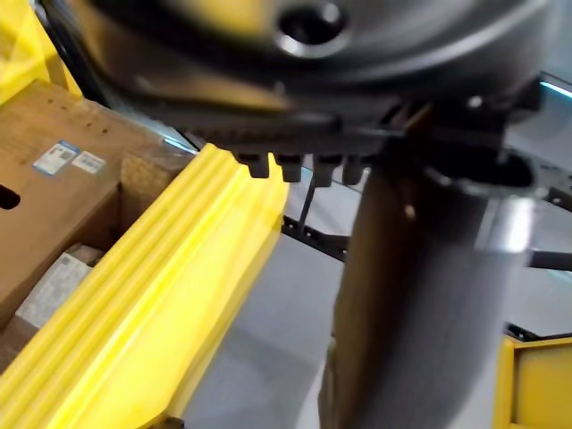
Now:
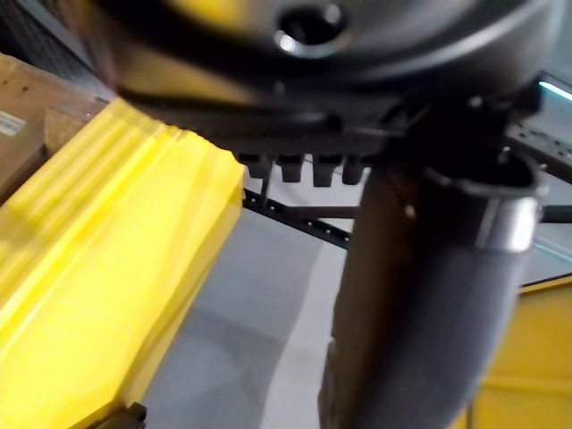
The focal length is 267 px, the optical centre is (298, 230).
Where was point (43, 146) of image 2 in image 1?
[119, 183]
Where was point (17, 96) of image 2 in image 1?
[98, 137]
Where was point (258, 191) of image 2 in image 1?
[297, 218]
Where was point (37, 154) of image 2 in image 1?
[113, 189]
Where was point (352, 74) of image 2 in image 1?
on the gripper
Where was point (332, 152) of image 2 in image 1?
on the gripper
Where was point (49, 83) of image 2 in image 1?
[125, 127]
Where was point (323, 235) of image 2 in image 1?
hidden
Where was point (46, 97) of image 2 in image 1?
[122, 140]
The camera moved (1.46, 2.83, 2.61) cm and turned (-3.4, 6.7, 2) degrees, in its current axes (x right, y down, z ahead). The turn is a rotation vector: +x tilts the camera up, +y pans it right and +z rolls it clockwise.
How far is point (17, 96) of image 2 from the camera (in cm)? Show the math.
Same point in image 1: (98, 137)
Lens distortion: too large to triangulate
Depth: about 39.7 cm
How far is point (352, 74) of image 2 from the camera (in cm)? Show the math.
Same point in image 1: it moves with the camera, so can't triangulate
Depth: about 4.4 cm
